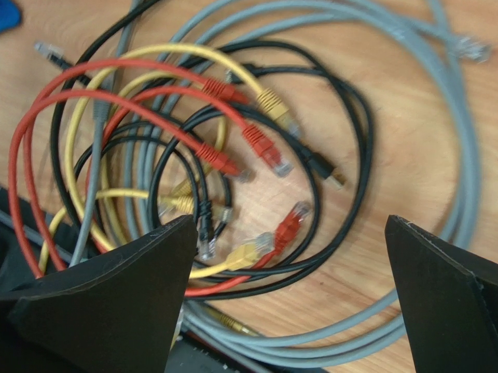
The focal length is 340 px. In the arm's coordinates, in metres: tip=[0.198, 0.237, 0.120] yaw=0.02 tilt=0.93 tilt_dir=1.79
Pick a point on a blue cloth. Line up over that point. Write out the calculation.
Blue cloth: pixel (1, 18)
Spot straight below the gripper: (329, 210)
Error right in the picture ≈ -0.322 m
Error up in the picture ≈ 0.190 m
Picture right, in the arm's axes = (cos(yaw), sin(yaw)) = (cos(0.02), sin(0.02)) = (1.000, 0.020)
Picture up, in the arm's axes = (-sin(yaw), cos(yaw)) = (-0.020, 1.000)
Move = error right * picture right + error up * picture up = -0.322 * (1.000, 0.020) + 0.190 * (-0.020, 1.000) = (-0.326, 0.184) m
Target = tip + move = (0.198, 0.237) + (-0.326, 0.184) = (-0.128, 0.421) m
Distance to move = sqrt((-0.326)^2 + 0.184^2) = 0.374 m
Lined up to begin with (within 0.02 m)? 0.374 >= 0.02, so no
